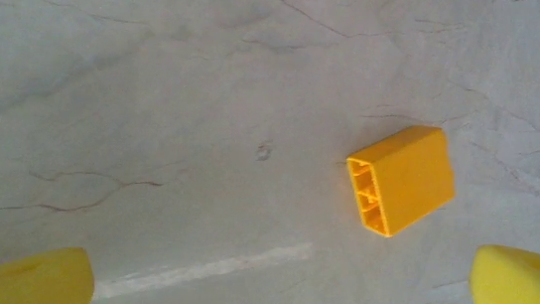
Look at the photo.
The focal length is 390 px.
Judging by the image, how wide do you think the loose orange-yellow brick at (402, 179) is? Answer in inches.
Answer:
1.6 inches wide.
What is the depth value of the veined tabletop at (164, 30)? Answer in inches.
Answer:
Close to 4.8 inches.
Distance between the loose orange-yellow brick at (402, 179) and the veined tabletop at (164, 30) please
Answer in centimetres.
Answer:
approx 10.1 centimetres
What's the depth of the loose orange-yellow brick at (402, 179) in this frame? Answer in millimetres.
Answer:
149 millimetres.
